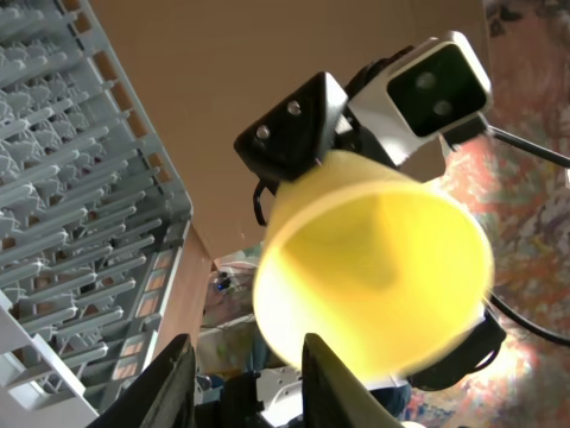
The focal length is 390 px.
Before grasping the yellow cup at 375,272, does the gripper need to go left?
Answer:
no
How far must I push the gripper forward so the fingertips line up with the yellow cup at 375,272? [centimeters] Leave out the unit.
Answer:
7.3
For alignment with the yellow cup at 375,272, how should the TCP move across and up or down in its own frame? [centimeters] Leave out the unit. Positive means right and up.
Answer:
5.6, -2.7
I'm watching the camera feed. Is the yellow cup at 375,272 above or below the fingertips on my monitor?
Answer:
above
